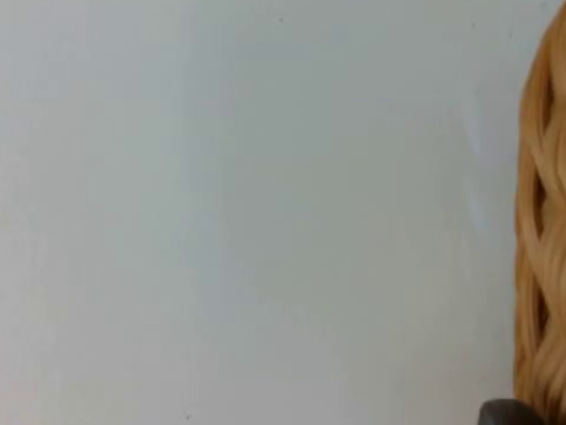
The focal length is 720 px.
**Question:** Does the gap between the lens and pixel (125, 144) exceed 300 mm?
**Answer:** Nope.

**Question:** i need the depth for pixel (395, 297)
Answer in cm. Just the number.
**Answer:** 16.8

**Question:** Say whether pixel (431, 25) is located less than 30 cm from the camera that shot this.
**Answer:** Yep.

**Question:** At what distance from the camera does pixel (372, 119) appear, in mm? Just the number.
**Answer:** 168

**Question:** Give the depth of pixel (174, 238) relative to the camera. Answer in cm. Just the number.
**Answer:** 16.3

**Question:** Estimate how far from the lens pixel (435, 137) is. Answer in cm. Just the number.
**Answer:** 17.0

